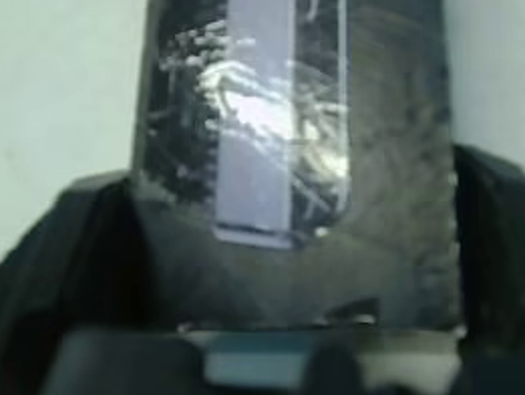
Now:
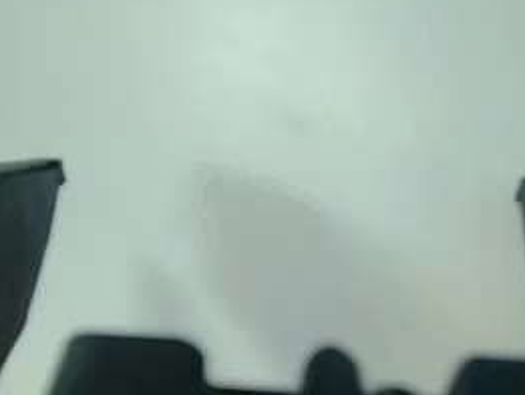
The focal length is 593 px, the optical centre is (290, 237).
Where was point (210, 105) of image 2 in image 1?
hidden
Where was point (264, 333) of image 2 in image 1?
out of view
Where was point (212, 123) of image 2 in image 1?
hidden
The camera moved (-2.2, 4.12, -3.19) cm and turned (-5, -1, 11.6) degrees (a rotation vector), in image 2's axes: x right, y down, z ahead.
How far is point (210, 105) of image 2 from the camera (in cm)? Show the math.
In image 1: hidden, so can't triangulate
Depth by eye ~ 14.9 cm
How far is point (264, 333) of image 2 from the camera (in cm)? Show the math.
In image 1: out of view, so can't triangulate
Depth by eye ~ 14.4 cm
